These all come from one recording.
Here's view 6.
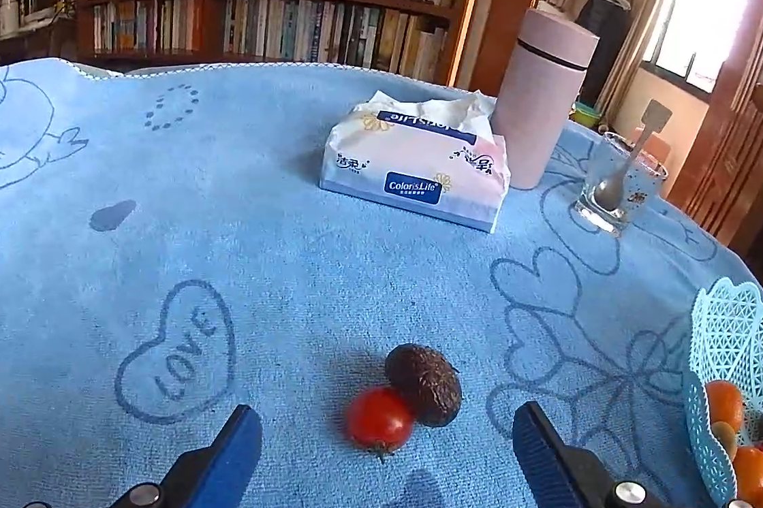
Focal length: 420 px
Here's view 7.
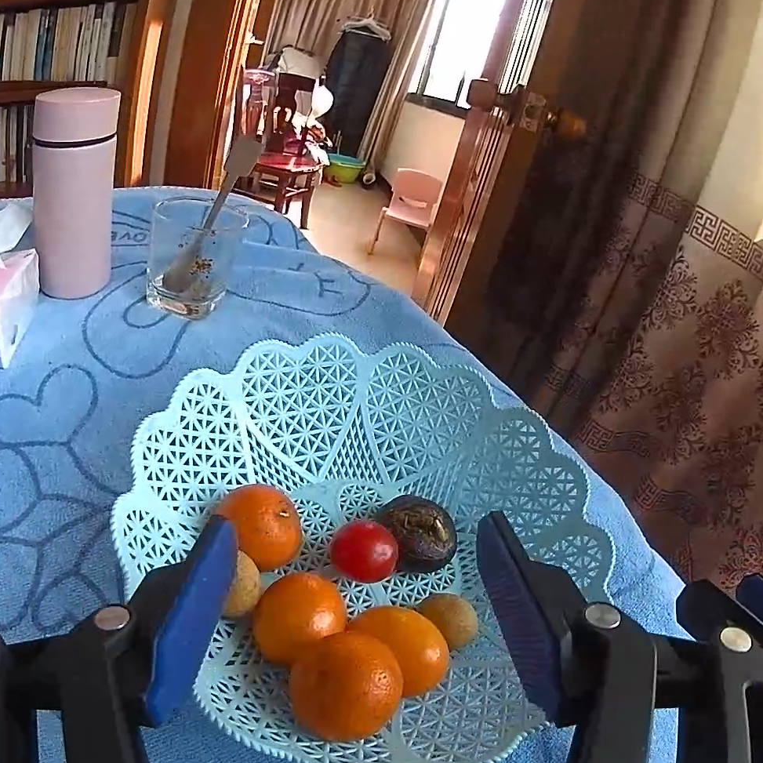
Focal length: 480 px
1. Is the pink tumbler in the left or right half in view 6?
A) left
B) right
B)
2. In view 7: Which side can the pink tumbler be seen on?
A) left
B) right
A)
